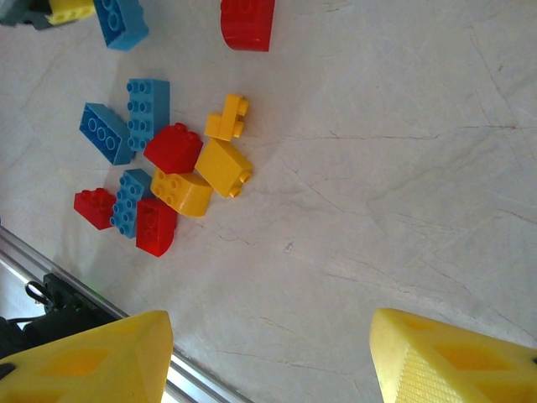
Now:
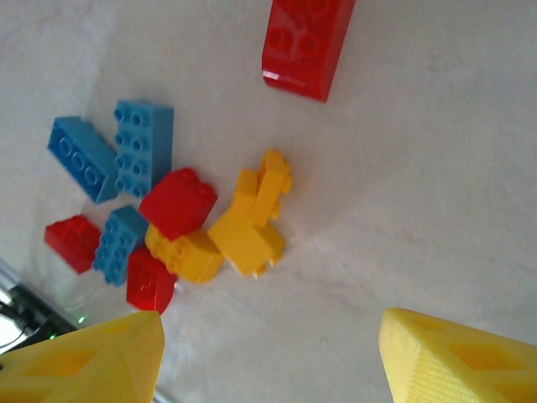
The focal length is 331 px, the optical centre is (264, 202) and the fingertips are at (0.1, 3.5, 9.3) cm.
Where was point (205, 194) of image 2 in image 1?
[192, 138]
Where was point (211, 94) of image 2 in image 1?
[194, 65]
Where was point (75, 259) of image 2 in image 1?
[97, 217]
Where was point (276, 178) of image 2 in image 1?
[233, 100]
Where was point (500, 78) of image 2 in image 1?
[369, 7]
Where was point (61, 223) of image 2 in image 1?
[87, 191]
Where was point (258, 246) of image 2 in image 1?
[229, 166]
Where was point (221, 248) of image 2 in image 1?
[205, 177]
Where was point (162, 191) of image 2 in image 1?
[160, 137]
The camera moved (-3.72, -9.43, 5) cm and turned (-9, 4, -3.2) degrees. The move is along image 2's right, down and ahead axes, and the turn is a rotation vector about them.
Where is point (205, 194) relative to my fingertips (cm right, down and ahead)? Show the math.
In image 1: (192, 138)
Lens distortion: small
Corrected for the turn = (192, 138) rotated by (9, -4, 3.2) degrees = (169, 75)
Disparity in y = 75 - 194 = -119 px
Pixels from centre = 75 - 202 = -127 px
Depth = (focal length · move down - pixels from centre · move ahead) / disparity = (331 · (-9.43) - (-127) · 5) / (-119) = (-3121.33 - (-635)) / (-119) = -2486.33 / (-119) = 20.9 cm
Right of the camera = (x - centre x) · depth / focal length = (205 - 264) · 20.9 / 331 = -3.7 cm
Down from the camera = (y - centre y) · depth / focal length = (194 - 202) · 20.9 / 331 = -0.5 cm
Offset = (right, down, depth) - fingertips = (-3.7, -0.5, 20.9) - (0.1, 3.5, 9.3) = (-3.8, -4.0, 11.6) cm
Between the fingers? no
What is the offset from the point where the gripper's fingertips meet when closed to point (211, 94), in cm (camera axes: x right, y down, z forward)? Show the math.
In image 1: (194, 65)
Lens distortion: small
Corrected for the turn = (194, 65) rotated by (9, -4, 3.2) degrees = (172, -9)
Disparity in y = -9 - 94 = -103 px
Pixels from centre = -9 - 202 = -211 px
Depth = (focal length · move down - pixels from centre · move ahead) / disparity = (331 · (-9.43) - (-211) · 5) / (-103) = (-3121.33 - (-1055)) / (-103) = -2066.33 / (-103) = 20.1 cm
Right of the camera = (x - centre x) · depth / focal length = (211 - 264) · 20.1 / 331 = -3.2 cm
Down from the camera = (y - centre y) · depth / focal length = (94 - 202) · 20.1 / 331 = -6.6 cm
Offset = (right, down, depth) - fingertips = (-3.2, -6.6, 20.1) - (0.1, 3.5, 9.3) = (-3.3, -10.1, 10.8) cm
Between the fingers? no
